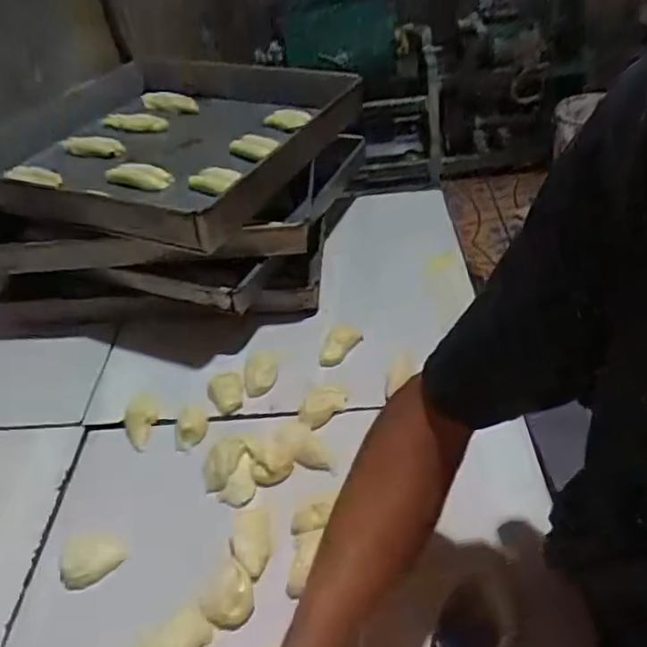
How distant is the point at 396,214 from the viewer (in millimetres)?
1100

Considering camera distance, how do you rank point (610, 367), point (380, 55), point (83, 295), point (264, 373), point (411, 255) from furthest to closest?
point (411, 255) > point (380, 55) > point (83, 295) > point (264, 373) > point (610, 367)

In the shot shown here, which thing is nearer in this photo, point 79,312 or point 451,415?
point 451,415

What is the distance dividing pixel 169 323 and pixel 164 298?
1.85 inches

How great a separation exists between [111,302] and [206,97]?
1.447ft

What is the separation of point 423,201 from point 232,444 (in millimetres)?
678

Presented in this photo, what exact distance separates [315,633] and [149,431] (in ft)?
1.23

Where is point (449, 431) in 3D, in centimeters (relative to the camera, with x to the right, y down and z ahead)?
(8.8, 7.5, 41.0)

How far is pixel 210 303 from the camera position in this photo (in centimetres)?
75.3

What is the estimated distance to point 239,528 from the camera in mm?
571

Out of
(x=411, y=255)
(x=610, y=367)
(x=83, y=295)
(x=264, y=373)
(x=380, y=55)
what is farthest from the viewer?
(x=411, y=255)

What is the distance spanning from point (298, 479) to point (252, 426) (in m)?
0.10

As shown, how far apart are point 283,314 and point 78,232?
28.7 cm

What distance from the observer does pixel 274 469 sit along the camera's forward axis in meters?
0.61

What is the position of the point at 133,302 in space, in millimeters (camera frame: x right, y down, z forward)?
(-257, -28, 797)

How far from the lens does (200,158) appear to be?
109.1cm

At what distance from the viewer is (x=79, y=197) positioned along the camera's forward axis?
69.3 centimetres

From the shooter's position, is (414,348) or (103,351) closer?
(414,348)

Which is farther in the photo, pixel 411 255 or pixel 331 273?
pixel 411 255

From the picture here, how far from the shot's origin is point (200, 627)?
0.50 m

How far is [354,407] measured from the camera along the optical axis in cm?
68.2

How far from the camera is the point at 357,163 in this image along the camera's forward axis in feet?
3.13

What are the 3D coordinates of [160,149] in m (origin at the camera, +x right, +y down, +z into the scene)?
(-0.284, -0.303, 1.026)
